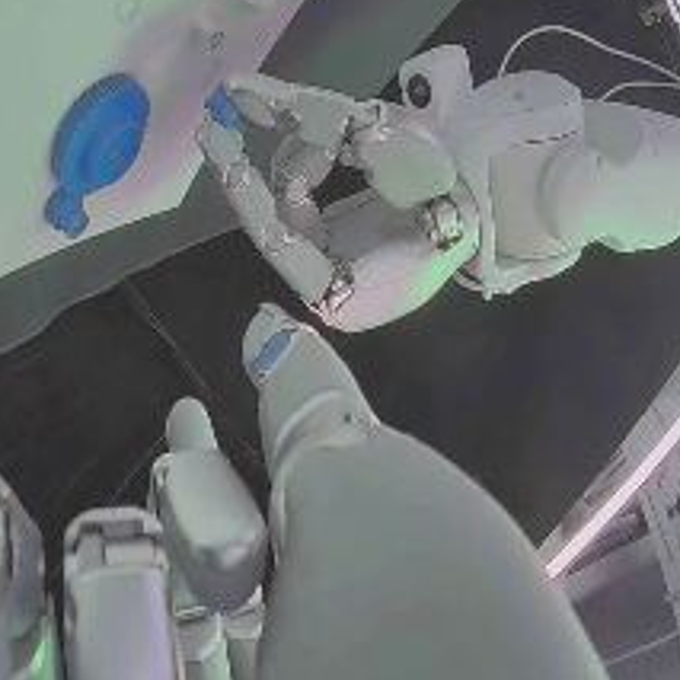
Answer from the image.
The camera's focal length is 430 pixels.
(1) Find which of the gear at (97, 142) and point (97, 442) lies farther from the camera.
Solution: Point (97, 442)
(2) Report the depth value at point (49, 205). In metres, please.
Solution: Approximately 0.216 m
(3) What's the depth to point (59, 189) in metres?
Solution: Approximately 0.217 m
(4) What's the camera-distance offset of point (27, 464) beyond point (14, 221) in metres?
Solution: Approximately 0.423 m
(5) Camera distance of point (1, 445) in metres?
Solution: Approximately 0.605 m
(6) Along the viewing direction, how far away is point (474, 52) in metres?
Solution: Approximately 0.654 m
